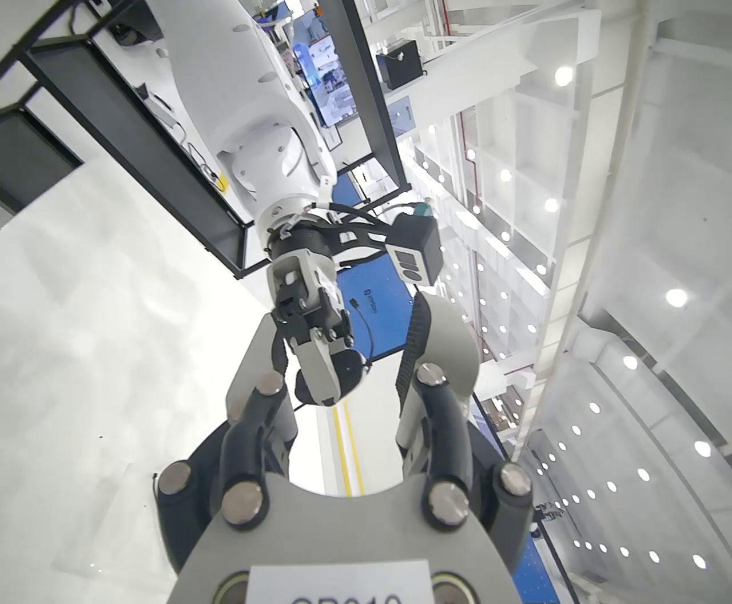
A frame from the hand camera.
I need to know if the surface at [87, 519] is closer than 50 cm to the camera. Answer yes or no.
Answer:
yes
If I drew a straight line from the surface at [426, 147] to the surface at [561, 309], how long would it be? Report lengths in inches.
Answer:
141.9 in
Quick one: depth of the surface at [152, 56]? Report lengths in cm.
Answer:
156.8 cm
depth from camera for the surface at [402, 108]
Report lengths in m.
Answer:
2.487 m
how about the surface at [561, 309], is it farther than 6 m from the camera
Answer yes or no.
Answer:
no
